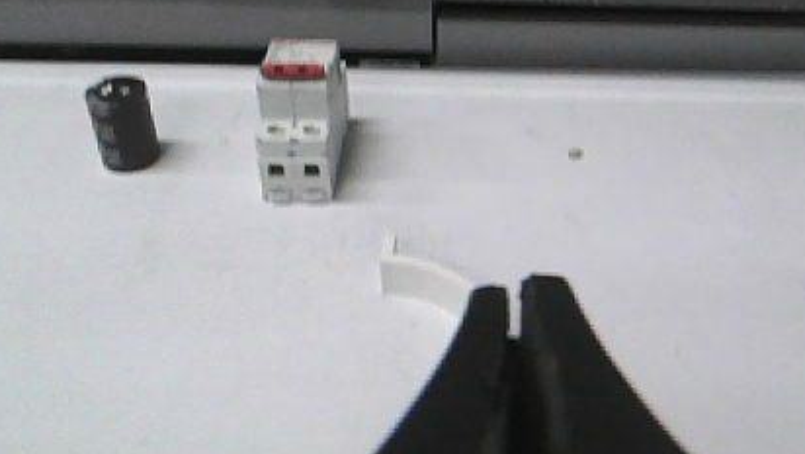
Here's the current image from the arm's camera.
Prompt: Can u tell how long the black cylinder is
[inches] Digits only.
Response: 1.9

